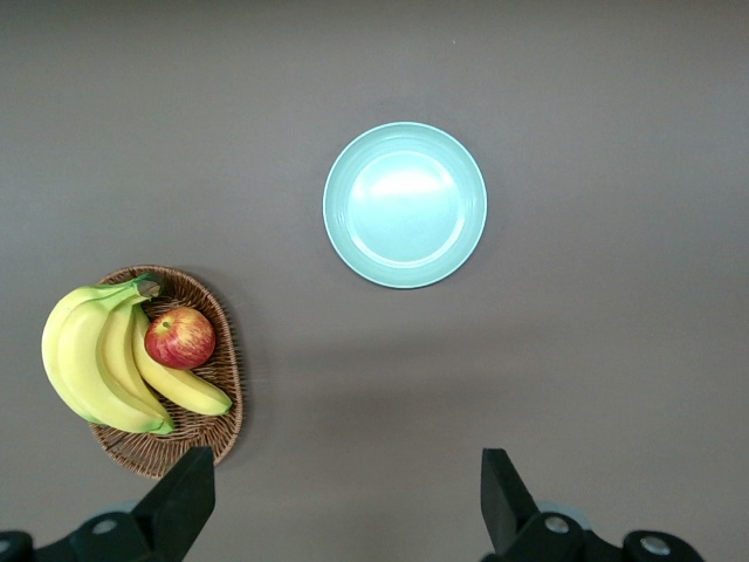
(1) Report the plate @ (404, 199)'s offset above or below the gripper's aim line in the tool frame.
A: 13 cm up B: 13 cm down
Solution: A
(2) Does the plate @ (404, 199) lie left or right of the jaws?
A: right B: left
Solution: A
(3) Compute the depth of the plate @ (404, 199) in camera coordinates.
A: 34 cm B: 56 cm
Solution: B
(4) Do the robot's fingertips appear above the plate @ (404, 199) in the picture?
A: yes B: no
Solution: B
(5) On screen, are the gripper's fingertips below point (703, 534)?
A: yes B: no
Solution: B
